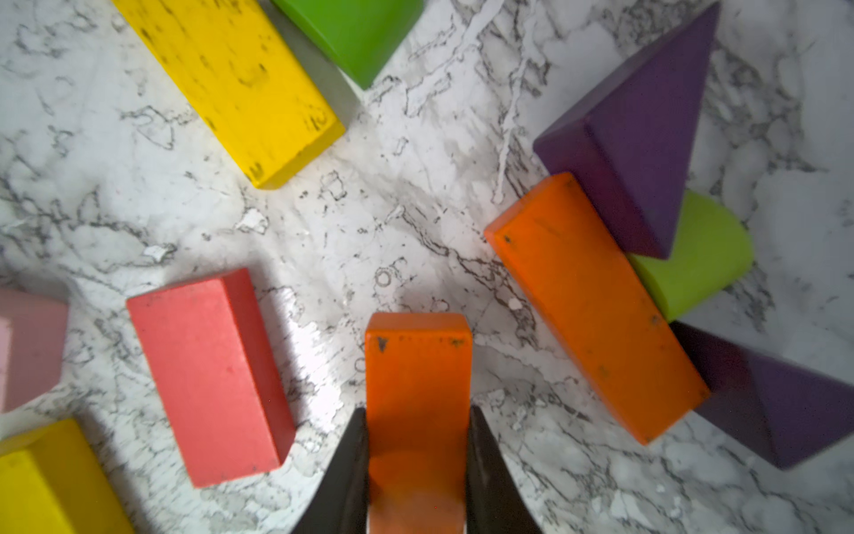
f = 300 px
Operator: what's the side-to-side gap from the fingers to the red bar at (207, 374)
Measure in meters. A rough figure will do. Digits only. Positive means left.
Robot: 0.06
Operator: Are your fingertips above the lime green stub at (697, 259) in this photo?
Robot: no
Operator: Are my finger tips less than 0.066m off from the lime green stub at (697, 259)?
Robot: no
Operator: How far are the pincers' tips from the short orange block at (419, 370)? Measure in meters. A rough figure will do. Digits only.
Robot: 0.03
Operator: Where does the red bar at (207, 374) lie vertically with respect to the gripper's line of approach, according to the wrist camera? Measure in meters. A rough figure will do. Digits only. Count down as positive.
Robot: -0.02
